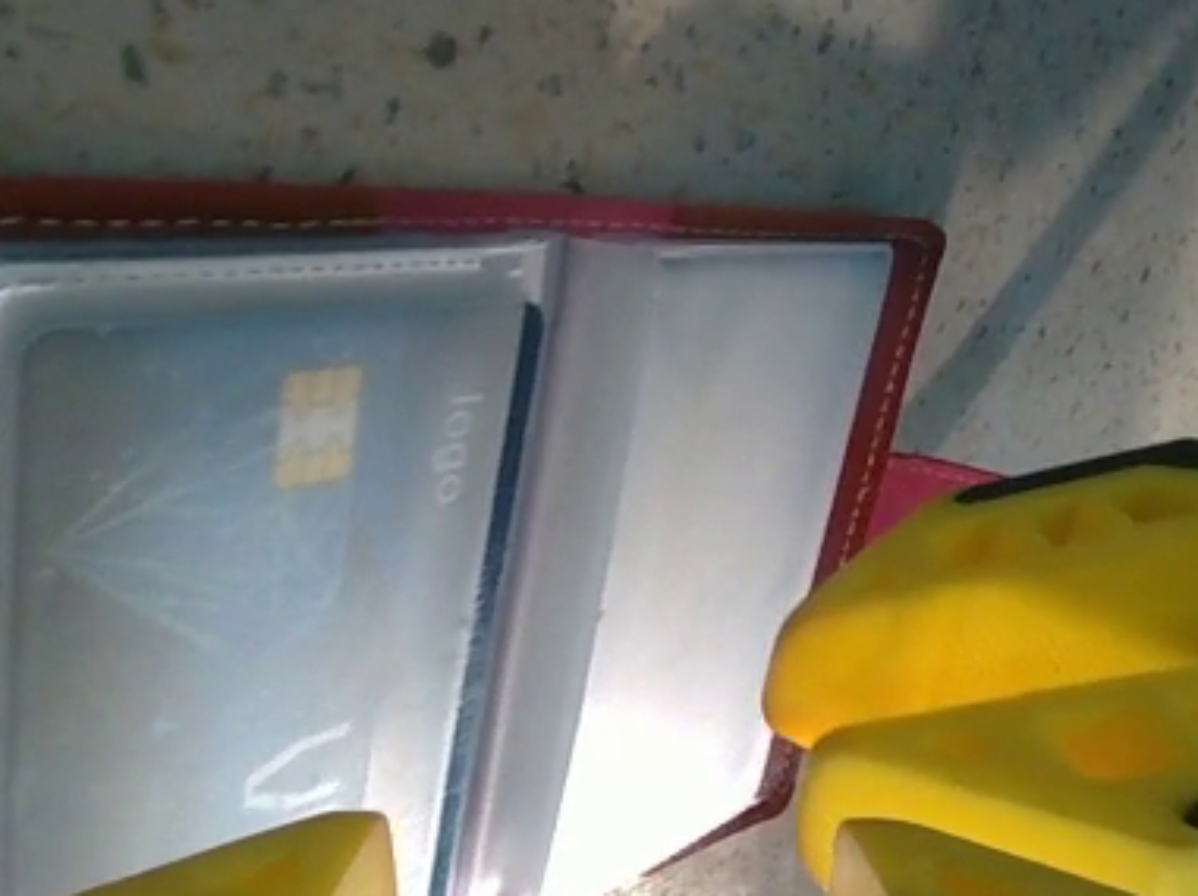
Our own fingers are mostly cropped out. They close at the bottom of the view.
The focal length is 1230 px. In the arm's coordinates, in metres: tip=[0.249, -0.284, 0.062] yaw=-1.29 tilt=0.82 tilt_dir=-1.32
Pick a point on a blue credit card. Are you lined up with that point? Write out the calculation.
Blue credit card: at (234, 592)
Spot straight below the gripper: (320, 660)
Error right in the picture ≈ -0.007 m
Error up in the picture ≈ 0.012 m
Picture right, in the arm's axes = (cos(yaw), sin(yaw)) = (cos(-1.29), sin(-1.29)) = (0.277, -0.961)
Picture up, in the arm's axes = (-sin(yaw), cos(yaw)) = (0.961, 0.277)
Move = error right * picture right + error up * picture up = -0.007 * (0.277, -0.961) + 0.012 * (0.961, 0.277) = (0.010, 0.010) m
New position = tip + move = (0.249, -0.284) + (0.010, 0.010) = (0.259, -0.274) m
Length of the move = sqrt(0.010^2 + 0.010^2) = 0.014 m
Lined up (within 0.02 m)? 0.014 < 0.02, so yes
